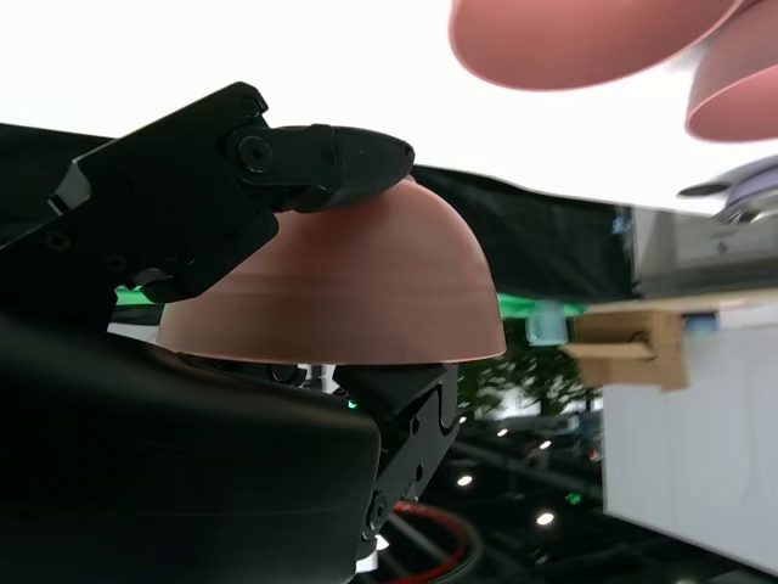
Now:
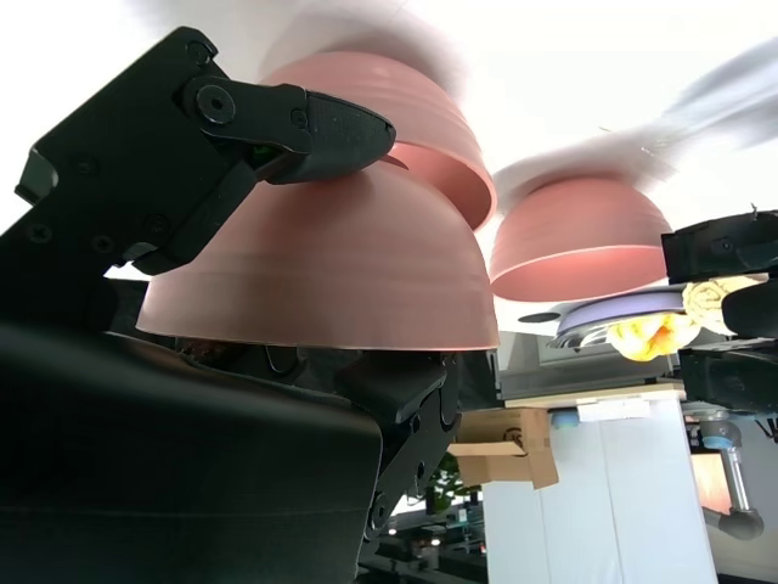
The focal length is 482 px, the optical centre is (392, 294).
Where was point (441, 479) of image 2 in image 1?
[557, 384]
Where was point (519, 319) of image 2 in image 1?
[679, 193]
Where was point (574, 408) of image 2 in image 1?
[712, 314]
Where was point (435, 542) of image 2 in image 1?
[546, 443]
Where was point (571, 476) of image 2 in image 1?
[705, 381]
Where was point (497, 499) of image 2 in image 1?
[618, 403]
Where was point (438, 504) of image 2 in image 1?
[551, 408]
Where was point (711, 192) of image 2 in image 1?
out of view
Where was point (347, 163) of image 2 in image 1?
on the gripper
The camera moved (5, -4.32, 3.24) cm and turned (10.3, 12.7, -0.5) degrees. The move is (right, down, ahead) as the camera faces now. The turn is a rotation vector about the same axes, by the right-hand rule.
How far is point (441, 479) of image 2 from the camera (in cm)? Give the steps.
Same point in image 1: (557, 384)
Lens distortion: small
Without the rotation = (557, 384) rotated by (-10.3, -12.7, 0.5) degrees = (448, 472)
Parallax in x = 448 - 441 = 7 px, too small to triangulate
Estimated depth ≈ 362.8 cm
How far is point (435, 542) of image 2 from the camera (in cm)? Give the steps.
Same point in image 1: (546, 443)
Lens distortion: small
Without the rotation = (546, 443) rotated by (-10.3, -12.7, 0.5) degrees = (439, 536)
Parallax in y = 536 - 542 = -6 px, too small to triangulate
Estimated depth ≈ 518.1 cm
